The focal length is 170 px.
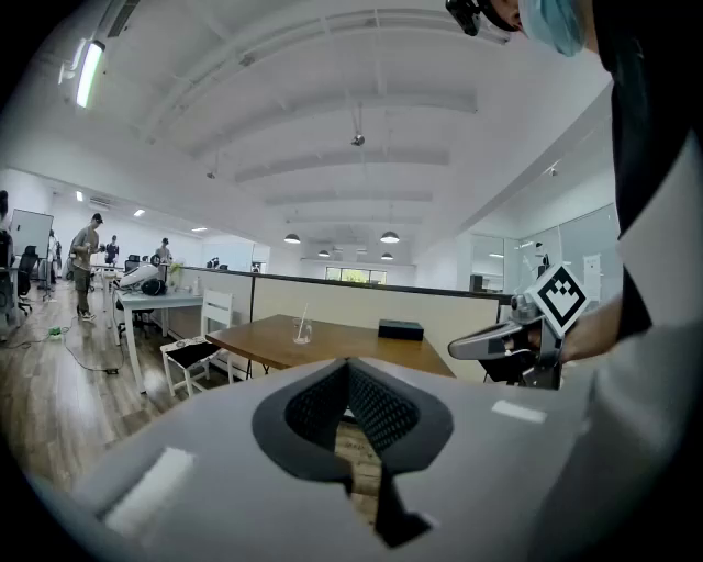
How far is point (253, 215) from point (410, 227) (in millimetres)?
5233

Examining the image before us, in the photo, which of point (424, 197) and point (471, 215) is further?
point (424, 197)

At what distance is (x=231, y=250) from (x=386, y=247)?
5.777m

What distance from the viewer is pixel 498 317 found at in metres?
0.897

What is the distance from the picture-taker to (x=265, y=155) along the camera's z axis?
9.614 feet

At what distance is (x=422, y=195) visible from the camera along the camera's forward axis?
4.004m

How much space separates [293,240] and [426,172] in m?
4.152

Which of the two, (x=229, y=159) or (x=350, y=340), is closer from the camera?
(x=350, y=340)

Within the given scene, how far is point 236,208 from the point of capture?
393.6 cm

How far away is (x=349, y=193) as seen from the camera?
14.331ft

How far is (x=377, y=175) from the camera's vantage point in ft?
11.631

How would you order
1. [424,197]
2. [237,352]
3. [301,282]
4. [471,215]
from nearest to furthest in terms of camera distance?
[237,352], [301,282], [471,215], [424,197]

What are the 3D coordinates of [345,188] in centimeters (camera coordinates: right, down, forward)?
(-12.8, -246.8, 413.3)

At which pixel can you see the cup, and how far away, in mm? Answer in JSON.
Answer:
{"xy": [303, 332], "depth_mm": 691}

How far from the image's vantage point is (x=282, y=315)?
1.135 meters

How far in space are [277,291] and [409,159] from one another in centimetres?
367.3

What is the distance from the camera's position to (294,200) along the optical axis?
474.7 cm

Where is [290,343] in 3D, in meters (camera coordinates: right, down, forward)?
(-0.265, 0.283, 0.687)
